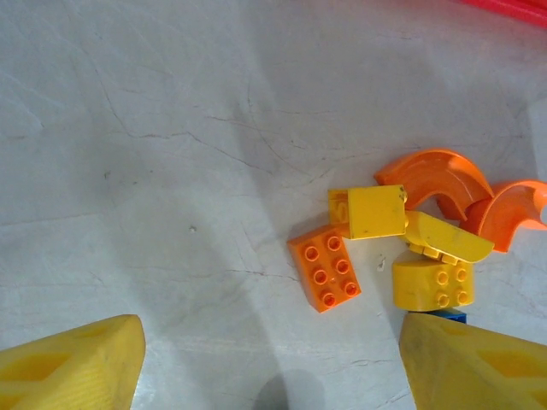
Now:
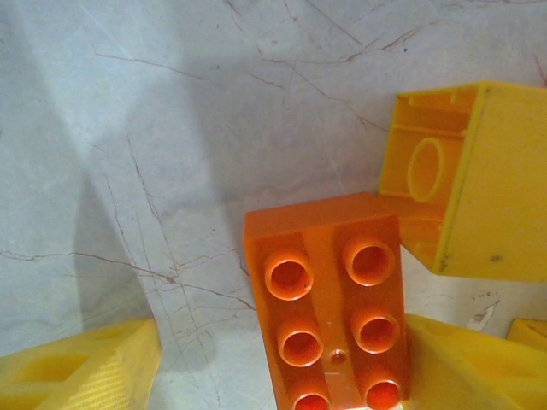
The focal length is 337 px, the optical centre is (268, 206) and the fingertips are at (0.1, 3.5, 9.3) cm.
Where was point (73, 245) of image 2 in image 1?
[223, 267]
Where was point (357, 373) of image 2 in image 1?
[340, 284]
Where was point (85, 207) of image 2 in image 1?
[227, 250]
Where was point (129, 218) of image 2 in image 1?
[244, 252]
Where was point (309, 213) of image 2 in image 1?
[311, 234]
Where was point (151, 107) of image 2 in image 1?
[248, 210]
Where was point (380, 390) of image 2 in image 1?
[350, 287]
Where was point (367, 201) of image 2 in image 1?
[328, 226]
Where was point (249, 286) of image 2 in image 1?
[293, 268]
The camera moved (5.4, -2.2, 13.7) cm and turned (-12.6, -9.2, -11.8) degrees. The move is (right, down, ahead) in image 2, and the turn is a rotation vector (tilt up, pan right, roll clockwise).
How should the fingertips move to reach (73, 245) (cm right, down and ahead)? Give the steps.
Match in image 1: (223, 267)
Lens distortion: small
Corrected for the turn = (223, 267) rotated by (12.6, 9.2, 11.8) degrees = (274, 188)
Shift in x = 274 - 73 = 201 px
Pixels from centre = 274 - 268 = 6 px
Depth = (focal length * move right - pixels from centre * move ahead) / shift = (337 * 5.4 - 6 * 13.7) / 201 = (1819.8 - 82.2) / 201 = 1737.6 / 201 = 8.6 cm
Right of the camera = (x - centre x) * depth / focal length = (73 - 268) * 8.6 / 337 = -5.0 cm
Down from the camera = (y - centre y) * depth / focal length = (245 - 206) * 8.6 / 337 = 1.0 cm
Offset = (right, down, depth) - fingertips = (-5.0, 1.0, 8.6) - (0.1, 3.5, 9.3) = (-5.1, -2.5, -0.7) cm
Between the fingers? no
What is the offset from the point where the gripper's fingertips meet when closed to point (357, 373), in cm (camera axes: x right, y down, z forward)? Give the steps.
Match in image 1: (340, 284)
Lens distortion: small
Corrected for the turn = (340, 284) rotated by (12.6, 9.2, 11.8) degrees = (385, 229)
Shift in y = 229 - 373 = -144 px
Pixels from centre = 229 - 206 = 23 px
Depth = (focal length * move down - pixels from centre * move ahead) / shift = (337 * (-2.2) - 23 * 13.7) / (-144) = (-741.4 - 315.1) / (-144) = -1056.5 / (-144) = 7.3 cm
Right of the camera = (x - centre x) * depth / focal length = (357 - 268) * 7.3 / 337 = 1.9 cm
Down from the camera = (y - centre y) * depth / focal length = (373 - 206) * 7.3 / 337 = 3.6 cm
Offset = (right, down, depth) - fingertips = (1.9, 3.6, 7.3) - (0.1, 3.5, 9.3) = (1.8, 0.1, -2.0) cm
Between the fingers? yes
